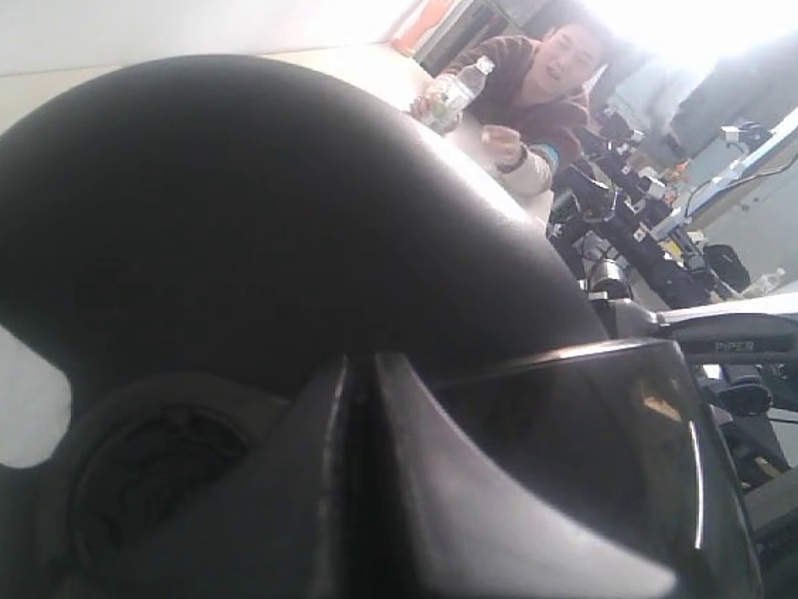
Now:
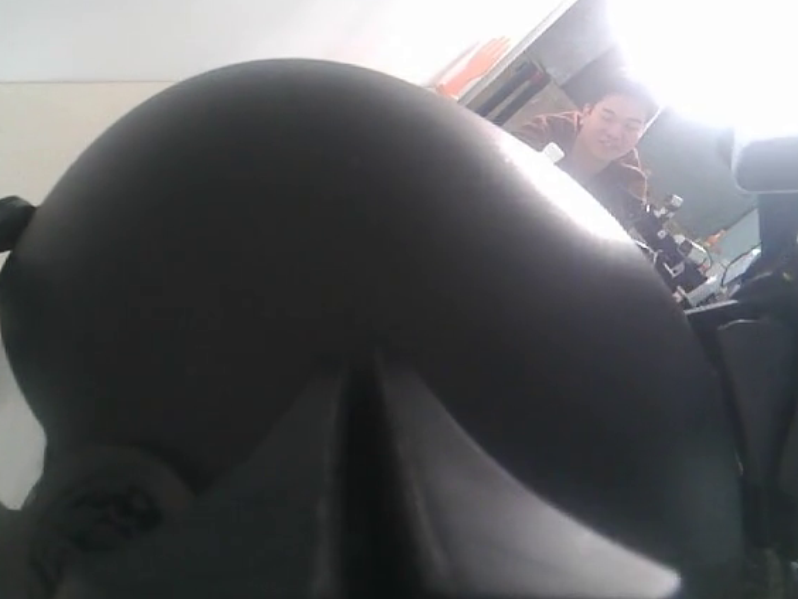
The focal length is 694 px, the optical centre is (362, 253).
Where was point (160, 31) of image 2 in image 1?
[86, 16]
